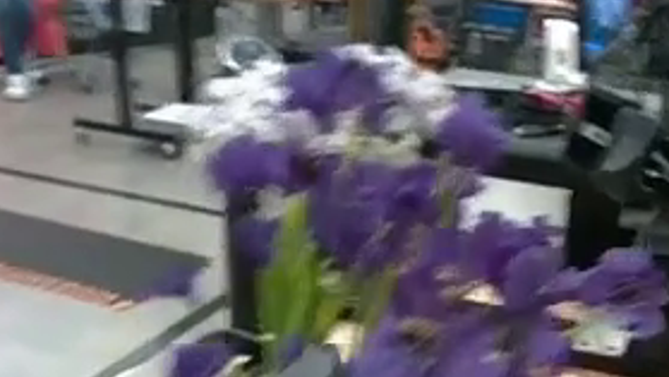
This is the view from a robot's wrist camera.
Prompt: Estimate the camera's range to the surface at (145, 361). Give it in meters. A rough figure will do.
Response: 2.5 meters

Prompt: Depth estimate for the surface at (20, 94), please. Give it in meters. A rough figure will do.
Response: 5.5 meters

Prompt: How far is the surface at (145, 361) away from the surface at (94, 262) (meters)? A rough figure will do.
Response: 0.8 meters

Prompt: closest to cam between the surface at (94, 262) and the surface at (49, 370)?
Response: The surface at (49, 370)

Prompt: How far off is the surface at (85, 80) from whoever took this picture (meters)? A rough figure will do.
Response: 5.7 meters

Prompt: What depth would a depth sensor at the camera report for the surface at (53, 147) (meters)? A rough figure will do.
Response: 4.5 meters

Prompt: Can you tell how far the surface at (121, 111) is from the camera (meters)? A rough figure will do.
Response: 4.5 meters

